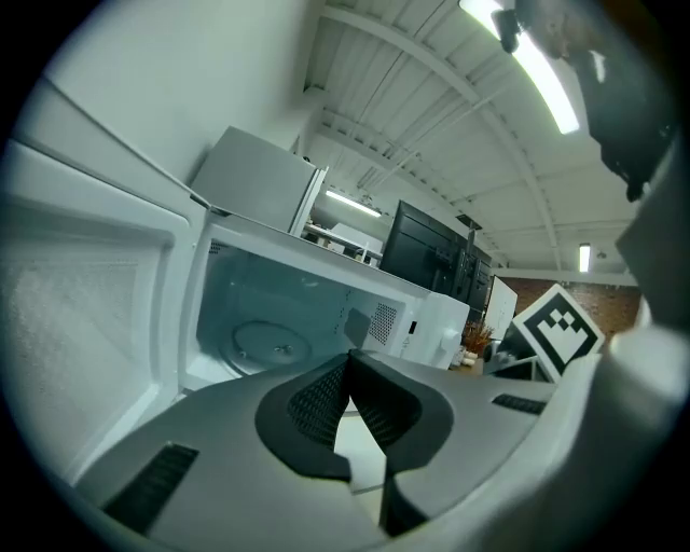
Distance of the spot at pixel column 319, row 229 relative to the spot at pixel column 283, row 175 in inches? Digits only. -> 100.4
State how much farther from the camera the spot at pixel column 319, row 229 is than the spot at pixel column 218, row 173. I need it in inches. Digits only. -> 103.8
Give me the difference in range between the spot at pixel column 442, row 148 and the spot at pixel column 428, row 257, the first being farther. I need it in inches. Digits only. -> 16.5
Compare the spot at pixel column 317, row 137 with the spot at pixel column 283, row 175: which one is closer to the camera? -> spot at pixel column 283, row 175
Determine whether the spot at pixel column 409, row 221 is positioned at a distance of less than 88 inches from the camera. Yes or no? -> yes
